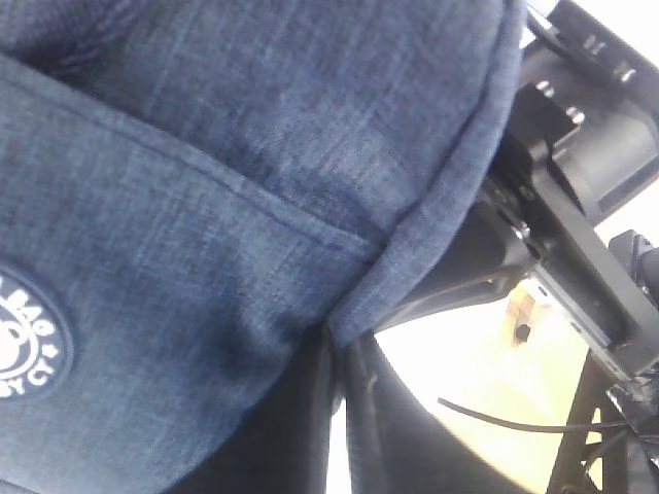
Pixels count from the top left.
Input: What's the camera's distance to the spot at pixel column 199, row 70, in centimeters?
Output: ~8.7 cm
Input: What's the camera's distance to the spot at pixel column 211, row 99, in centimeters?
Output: ~8.9 cm
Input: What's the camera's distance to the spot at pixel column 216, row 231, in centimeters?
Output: ~9.7 cm
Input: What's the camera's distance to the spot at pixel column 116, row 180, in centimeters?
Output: ~9.2 cm
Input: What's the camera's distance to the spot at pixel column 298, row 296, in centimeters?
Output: ~10.5 cm
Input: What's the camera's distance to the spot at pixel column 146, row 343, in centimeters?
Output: ~10.6 cm
